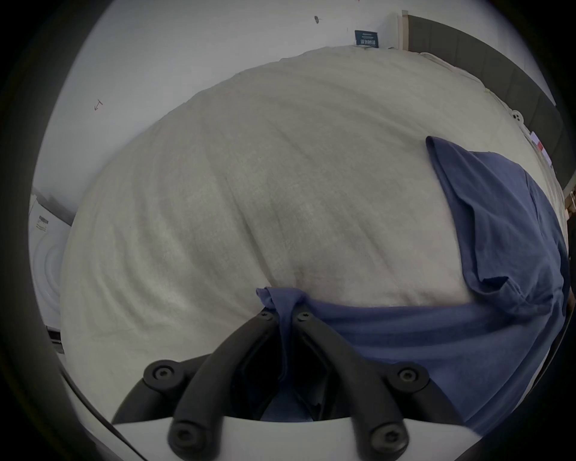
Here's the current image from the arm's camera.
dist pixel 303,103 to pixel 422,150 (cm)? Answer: 16.1 cm or so.
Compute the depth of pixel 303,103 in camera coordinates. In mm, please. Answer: Roughly 188 mm.
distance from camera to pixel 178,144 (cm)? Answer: Pixel 178,144 sits about 21.4 cm away.
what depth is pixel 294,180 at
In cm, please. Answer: The depth is 13.1 cm.
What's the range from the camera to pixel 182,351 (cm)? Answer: 8.9 cm or so.
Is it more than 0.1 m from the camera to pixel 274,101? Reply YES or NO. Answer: YES.
